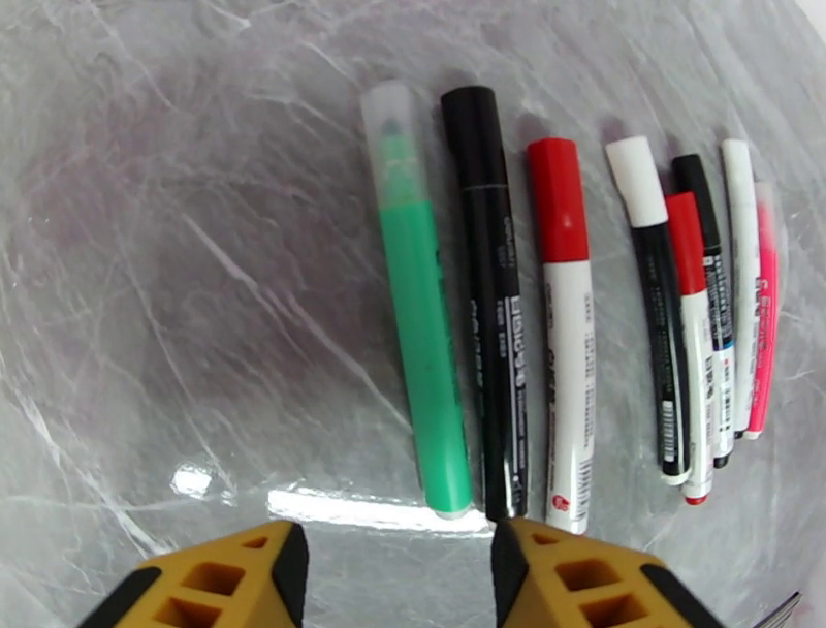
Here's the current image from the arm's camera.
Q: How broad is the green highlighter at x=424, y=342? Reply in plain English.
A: About 1.4 cm across.
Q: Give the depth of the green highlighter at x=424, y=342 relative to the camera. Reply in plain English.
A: Maybe 12.0 cm.
